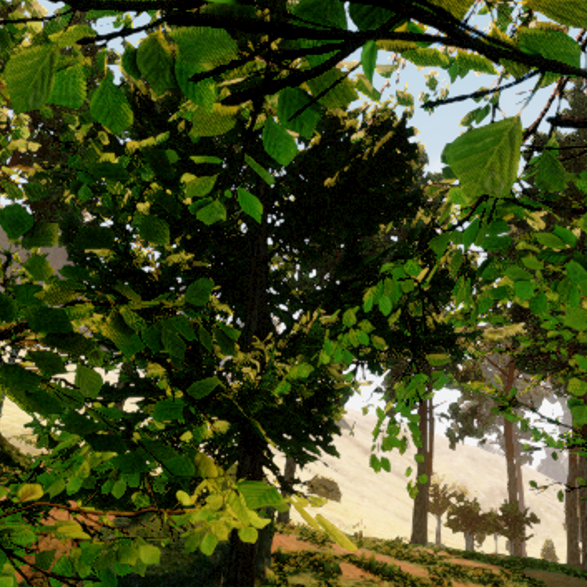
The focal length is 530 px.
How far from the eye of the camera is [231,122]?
1.77 m

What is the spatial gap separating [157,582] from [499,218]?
1052 cm

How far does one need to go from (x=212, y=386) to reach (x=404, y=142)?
776 centimetres

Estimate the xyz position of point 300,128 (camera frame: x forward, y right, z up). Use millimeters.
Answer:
(1731, 27, 498)

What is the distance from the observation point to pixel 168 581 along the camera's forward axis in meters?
10.4

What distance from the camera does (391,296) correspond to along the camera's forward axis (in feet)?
9.16

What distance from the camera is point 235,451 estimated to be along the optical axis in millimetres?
8046

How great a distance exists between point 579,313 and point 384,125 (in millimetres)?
7792

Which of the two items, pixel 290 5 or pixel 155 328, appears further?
pixel 290 5

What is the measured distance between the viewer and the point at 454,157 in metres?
0.97

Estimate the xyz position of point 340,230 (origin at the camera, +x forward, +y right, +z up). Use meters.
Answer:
(9.36, 0.83, 1.02)

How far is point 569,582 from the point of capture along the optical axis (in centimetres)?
1669

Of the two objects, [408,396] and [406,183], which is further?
[406,183]

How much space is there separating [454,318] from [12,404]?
1641 inches

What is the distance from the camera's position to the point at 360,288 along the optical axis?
812 centimetres

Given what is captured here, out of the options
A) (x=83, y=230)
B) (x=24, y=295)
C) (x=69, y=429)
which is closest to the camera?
(x=83, y=230)

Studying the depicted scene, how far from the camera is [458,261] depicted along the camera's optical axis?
3.23 metres

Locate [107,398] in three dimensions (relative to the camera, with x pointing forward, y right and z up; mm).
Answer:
(5573, -1936, -1132)

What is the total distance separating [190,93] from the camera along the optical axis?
5.56ft

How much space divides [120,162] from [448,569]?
1644 centimetres

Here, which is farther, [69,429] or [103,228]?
[69,429]

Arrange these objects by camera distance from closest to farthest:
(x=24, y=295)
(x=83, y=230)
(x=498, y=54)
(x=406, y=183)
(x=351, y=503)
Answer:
(x=498, y=54), (x=83, y=230), (x=24, y=295), (x=406, y=183), (x=351, y=503)

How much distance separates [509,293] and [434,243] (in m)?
1.35
